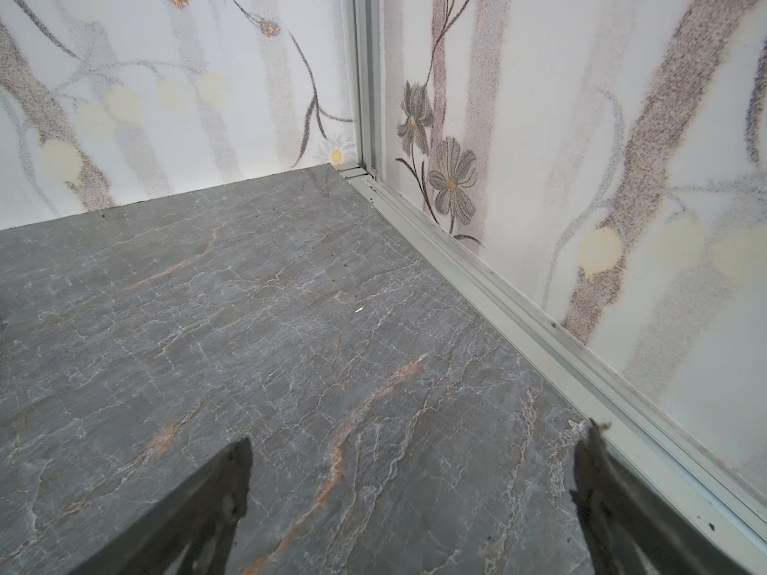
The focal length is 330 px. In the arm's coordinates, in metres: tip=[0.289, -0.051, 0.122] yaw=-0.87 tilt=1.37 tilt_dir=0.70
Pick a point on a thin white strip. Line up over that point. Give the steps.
Thin white strip: at (743, 535)
Going straight down, the gripper lands at: (408, 569)
Offset right in the image: about 0.199 m
Offset up in the image: about 0.015 m
Image right, in the arm's axes = (cos(yaw), sin(yaw)) = (cos(-0.87), sin(-0.87)) = (0.645, -0.764)
Image up, in the arm's axes = (-sin(yaw), cos(yaw)) = (0.764, 0.645)
Move = offset right * image right + offset up * image up = 0.199 * (0.645, -0.764) + 0.015 * (0.764, 0.645) = (0.140, -0.142) m
Goal = tip + move = (0.289, -0.051) + (0.140, -0.142) = (0.429, -0.193) m
Length of the move = sqrt(0.140^2 + (-0.142)^2) = 0.199 m
Lined up to begin with (within 0.02 m)? 0.199 >= 0.02, so no
